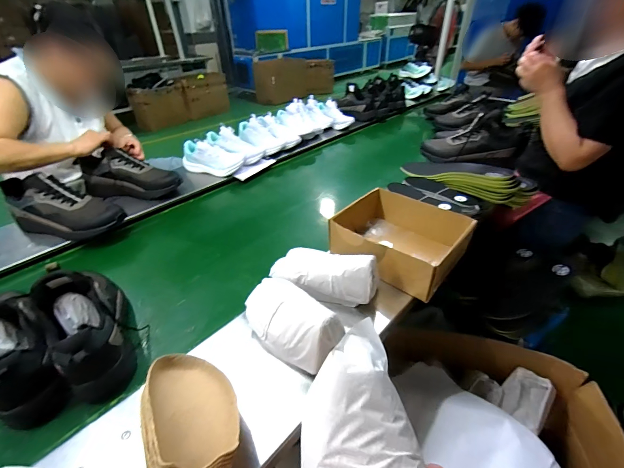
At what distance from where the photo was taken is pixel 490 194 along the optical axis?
0.809m

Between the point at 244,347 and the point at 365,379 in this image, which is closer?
the point at 365,379

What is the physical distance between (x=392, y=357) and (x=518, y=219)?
577mm

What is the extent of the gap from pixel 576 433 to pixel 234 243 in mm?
995

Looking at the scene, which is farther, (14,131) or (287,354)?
(14,131)

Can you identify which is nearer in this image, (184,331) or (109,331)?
(109,331)

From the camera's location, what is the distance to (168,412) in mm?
431

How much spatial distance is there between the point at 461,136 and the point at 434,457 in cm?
95.7

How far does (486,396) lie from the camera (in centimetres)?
83.3

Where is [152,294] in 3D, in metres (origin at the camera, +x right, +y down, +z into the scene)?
(-0.375, 0.142, 0.720)

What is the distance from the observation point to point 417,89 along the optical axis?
1888mm

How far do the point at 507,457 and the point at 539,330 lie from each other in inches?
15.45

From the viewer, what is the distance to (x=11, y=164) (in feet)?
2.610

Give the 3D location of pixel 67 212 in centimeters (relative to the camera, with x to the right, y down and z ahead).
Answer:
(-65.3, -5.8, 81.7)

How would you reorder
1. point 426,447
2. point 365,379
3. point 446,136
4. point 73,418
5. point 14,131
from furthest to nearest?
point 446,136, point 14,131, point 426,447, point 73,418, point 365,379

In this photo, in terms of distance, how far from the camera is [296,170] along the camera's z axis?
125.8cm

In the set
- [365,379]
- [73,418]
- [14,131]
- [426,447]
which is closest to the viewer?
[365,379]

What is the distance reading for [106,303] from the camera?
0.570m

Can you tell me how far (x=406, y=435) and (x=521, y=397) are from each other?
0.746 m

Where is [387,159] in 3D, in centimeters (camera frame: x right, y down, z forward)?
(35.8, -35.2, 144.4)

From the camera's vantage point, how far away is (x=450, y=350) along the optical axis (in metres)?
0.867

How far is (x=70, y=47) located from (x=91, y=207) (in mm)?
486

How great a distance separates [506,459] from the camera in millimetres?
583
